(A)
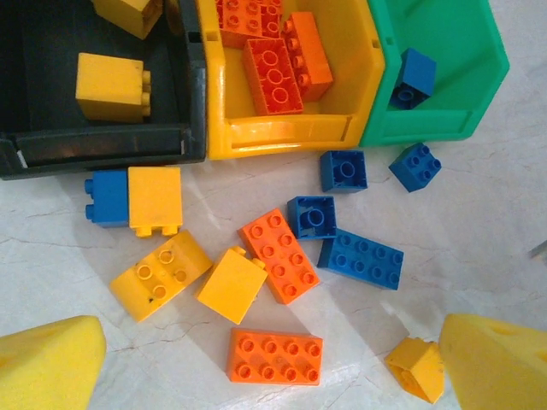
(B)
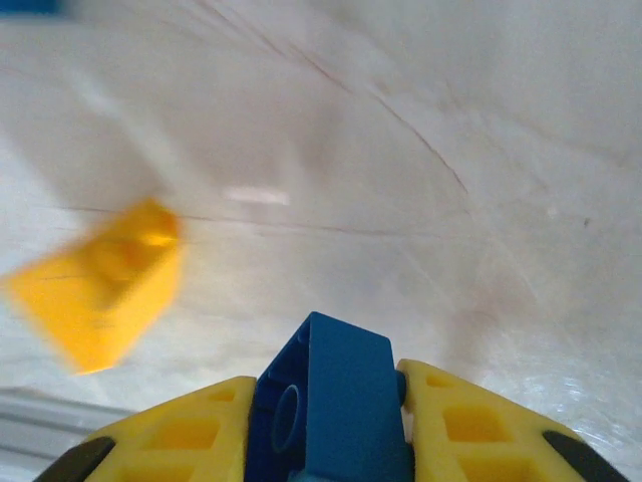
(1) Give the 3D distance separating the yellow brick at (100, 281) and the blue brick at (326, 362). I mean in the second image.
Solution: 53mm
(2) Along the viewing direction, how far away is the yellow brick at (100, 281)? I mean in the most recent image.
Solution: 86mm
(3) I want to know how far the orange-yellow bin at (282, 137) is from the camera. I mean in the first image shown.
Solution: 239mm
